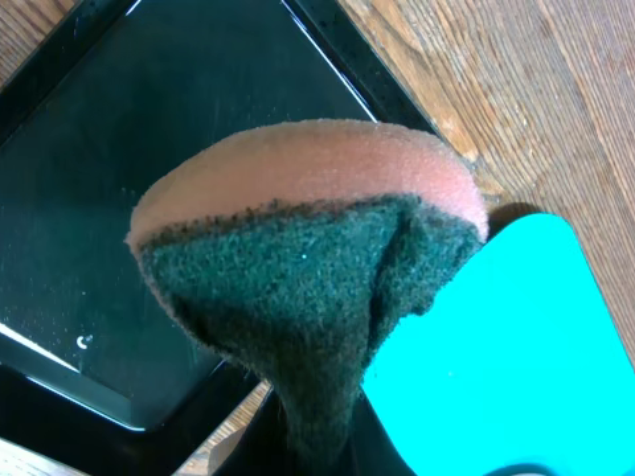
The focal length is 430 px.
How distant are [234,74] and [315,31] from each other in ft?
0.165

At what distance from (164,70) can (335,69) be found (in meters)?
0.094

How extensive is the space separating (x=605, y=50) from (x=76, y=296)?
38.7 centimetres

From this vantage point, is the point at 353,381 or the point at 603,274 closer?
the point at 353,381

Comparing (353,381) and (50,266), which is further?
(50,266)

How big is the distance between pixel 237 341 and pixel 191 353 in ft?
0.747

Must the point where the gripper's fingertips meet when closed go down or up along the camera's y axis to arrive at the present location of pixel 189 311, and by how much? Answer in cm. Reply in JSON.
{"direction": "up", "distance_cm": 2.3}

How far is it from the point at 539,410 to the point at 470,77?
12.52 inches

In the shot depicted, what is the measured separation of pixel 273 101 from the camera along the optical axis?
9.54 inches

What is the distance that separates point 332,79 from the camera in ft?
0.816

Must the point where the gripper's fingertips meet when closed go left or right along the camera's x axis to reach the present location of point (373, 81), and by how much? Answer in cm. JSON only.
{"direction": "right", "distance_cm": 3.2}

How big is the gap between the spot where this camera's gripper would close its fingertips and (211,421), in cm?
18.7

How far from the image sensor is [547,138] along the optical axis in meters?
0.314

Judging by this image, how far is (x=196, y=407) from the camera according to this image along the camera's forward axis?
27.2 cm

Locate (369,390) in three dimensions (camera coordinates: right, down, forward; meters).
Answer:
(0.040, 0.117, 0.330)

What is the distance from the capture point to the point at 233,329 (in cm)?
6.3

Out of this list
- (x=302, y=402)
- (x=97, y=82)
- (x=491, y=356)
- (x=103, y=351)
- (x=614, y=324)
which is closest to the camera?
(x=302, y=402)

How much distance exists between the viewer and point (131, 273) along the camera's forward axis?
0.810ft

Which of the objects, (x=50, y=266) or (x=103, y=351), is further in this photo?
(x=103, y=351)

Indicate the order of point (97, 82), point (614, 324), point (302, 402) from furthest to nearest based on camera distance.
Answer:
point (614, 324)
point (97, 82)
point (302, 402)

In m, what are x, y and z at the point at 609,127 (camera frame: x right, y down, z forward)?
(0.225, -0.085, 0.329)

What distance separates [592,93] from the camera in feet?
1.031

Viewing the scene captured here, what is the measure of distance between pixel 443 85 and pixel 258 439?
26.4cm

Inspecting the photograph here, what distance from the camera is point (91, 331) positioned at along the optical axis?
0.249m

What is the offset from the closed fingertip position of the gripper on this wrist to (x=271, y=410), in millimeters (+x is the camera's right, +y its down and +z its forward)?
(-6, -5, -24)

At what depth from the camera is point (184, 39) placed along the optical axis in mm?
219

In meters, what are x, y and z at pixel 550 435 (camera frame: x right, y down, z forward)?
(0.233, 0.197, 0.426)
